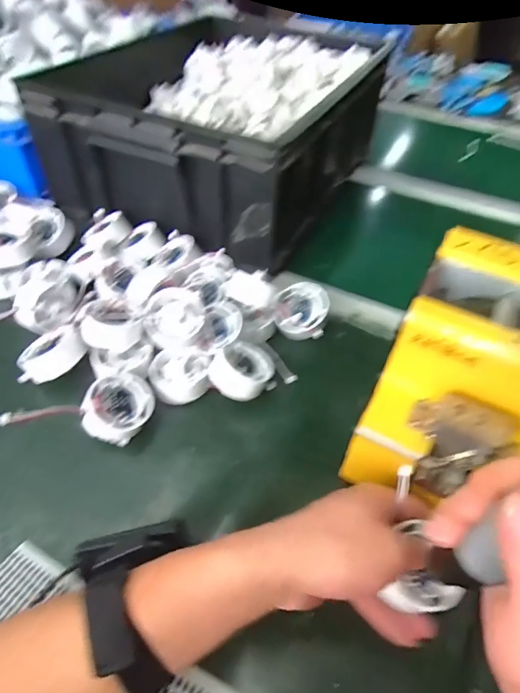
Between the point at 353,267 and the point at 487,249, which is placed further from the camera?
the point at 353,267

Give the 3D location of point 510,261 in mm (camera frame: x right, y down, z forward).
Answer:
(193, -65, 336)

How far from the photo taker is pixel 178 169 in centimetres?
46.2

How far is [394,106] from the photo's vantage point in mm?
940

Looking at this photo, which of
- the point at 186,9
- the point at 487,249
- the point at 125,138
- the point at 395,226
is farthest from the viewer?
the point at 186,9

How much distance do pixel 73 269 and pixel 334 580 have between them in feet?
1.432

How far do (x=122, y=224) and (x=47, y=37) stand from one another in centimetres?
33.7

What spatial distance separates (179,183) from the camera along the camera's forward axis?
482 millimetres

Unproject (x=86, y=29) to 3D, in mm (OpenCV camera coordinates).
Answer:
(-260, -474, 653)

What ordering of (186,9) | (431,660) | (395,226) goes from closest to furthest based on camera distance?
(431,660) → (395,226) → (186,9)

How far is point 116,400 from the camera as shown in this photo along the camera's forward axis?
376 millimetres

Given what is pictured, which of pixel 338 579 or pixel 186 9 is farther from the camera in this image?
pixel 186 9

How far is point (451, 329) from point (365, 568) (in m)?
0.157

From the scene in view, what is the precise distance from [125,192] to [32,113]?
138 millimetres

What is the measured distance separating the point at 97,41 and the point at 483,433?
2.381 ft

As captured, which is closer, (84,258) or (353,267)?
(84,258)

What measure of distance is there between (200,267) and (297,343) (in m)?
0.141

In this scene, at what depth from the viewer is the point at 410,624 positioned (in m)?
0.287

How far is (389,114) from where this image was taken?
0.907 m

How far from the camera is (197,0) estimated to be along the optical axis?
117.2 centimetres

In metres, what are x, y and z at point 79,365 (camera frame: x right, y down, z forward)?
(-0.174, 0.018, 0.419)

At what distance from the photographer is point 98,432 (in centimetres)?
37.1

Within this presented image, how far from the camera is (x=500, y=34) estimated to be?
1.299m
